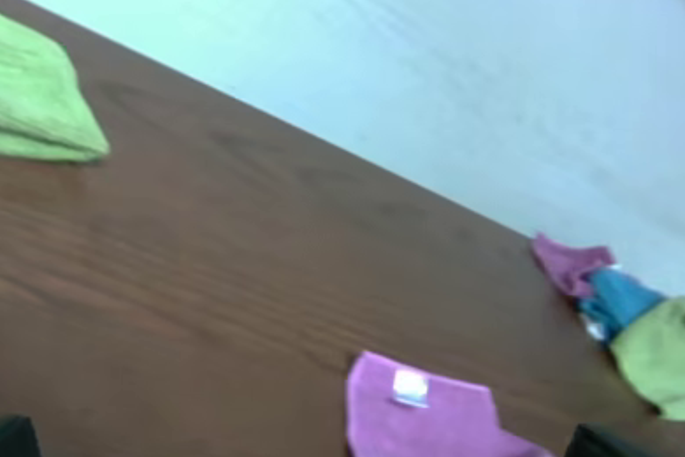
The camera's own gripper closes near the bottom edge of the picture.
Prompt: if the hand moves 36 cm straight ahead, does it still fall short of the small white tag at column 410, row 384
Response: Nope.

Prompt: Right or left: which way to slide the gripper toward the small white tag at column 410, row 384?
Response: Right.

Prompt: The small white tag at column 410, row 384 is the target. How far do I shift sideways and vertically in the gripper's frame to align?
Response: Right by 7.9 cm, down by 18.5 cm.

